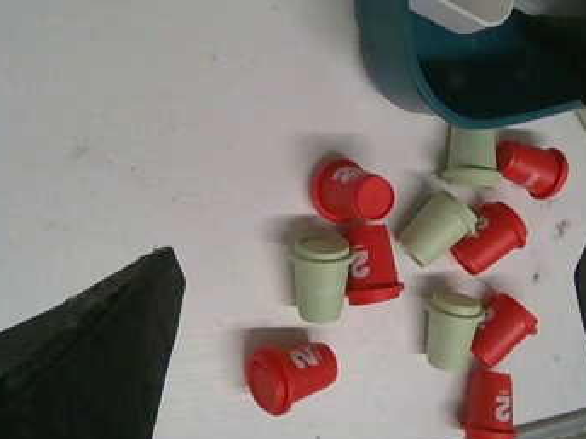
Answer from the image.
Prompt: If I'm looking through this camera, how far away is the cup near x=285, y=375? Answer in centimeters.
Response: ~34.9 centimeters

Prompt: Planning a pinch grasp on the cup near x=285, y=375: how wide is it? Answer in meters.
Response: ~0.028 meters

